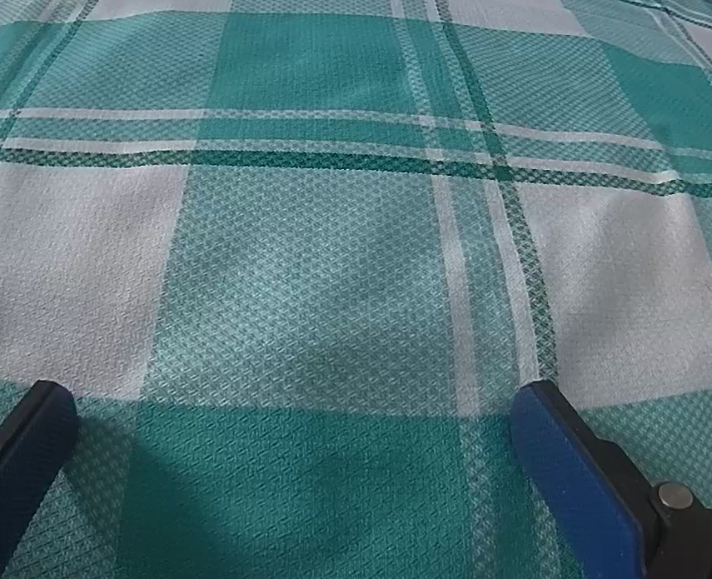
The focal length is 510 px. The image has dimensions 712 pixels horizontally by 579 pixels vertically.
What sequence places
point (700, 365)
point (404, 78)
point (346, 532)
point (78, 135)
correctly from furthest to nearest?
point (404, 78) → point (78, 135) → point (700, 365) → point (346, 532)

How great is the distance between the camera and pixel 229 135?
6.13 inches

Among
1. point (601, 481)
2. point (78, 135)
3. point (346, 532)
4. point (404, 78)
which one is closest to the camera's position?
point (601, 481)

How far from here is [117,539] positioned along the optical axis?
9.0 centimetres

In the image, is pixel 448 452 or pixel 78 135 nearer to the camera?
pixel 448 452

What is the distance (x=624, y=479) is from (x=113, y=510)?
99 millimetres

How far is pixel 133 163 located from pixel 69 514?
10.5 cm

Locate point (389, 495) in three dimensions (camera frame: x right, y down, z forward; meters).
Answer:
(0.008, 0.044, 0.103)

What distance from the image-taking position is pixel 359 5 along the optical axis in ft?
0.69

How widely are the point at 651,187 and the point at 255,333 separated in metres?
0.15

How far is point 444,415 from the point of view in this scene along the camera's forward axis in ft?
0.37

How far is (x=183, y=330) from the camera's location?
0.388 ft

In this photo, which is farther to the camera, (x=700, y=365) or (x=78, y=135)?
(x=78, y=135)

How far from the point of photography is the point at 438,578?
0.09 m

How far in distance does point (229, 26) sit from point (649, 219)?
182mm

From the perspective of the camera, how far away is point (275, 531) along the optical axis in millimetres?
96

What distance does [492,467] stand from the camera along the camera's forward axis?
4.27 inches

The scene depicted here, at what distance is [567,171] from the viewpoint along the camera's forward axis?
0.16 m

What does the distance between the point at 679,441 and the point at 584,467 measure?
5.8cm

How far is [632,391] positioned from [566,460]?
0.158ft

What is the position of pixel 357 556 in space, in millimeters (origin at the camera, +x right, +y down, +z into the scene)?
(2, 55, 96)

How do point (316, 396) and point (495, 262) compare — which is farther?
point (495, 262)

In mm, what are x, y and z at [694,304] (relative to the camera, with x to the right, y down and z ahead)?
(108, 8, 138)
